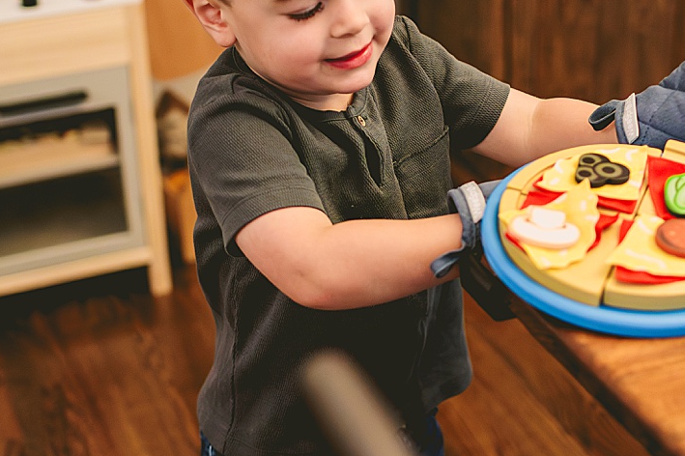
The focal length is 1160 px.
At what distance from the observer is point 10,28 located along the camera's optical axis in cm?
222

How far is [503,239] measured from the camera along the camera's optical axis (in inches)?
29.5

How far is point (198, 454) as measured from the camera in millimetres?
2094

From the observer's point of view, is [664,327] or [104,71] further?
[104,71]

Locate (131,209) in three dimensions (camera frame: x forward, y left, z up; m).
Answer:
(2.51, 0.45, 0.04)

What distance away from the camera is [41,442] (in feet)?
7.00

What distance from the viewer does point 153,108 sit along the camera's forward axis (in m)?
2.59

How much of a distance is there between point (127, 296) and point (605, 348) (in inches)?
78.7

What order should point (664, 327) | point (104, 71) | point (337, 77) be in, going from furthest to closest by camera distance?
point (104, 71)
point (337, 77)
point (664, 327)

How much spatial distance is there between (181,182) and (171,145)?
0.40 ft

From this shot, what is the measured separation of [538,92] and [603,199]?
2013 millimetres

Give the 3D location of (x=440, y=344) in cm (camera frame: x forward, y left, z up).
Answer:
(116, -10, -12)

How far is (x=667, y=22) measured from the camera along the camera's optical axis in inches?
108

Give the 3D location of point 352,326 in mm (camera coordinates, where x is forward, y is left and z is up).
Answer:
(1030, -9, -87)

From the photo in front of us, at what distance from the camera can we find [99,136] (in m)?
2.48

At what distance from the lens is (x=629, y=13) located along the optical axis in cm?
271

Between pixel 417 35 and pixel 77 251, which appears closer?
pixel 417 35

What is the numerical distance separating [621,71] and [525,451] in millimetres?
1134

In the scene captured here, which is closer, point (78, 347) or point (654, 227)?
point (654, 227)

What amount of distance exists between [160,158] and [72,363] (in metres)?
0.61

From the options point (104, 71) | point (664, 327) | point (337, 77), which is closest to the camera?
point (664, 327)

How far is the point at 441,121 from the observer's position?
1063 millimetres

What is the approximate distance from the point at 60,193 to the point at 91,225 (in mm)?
151
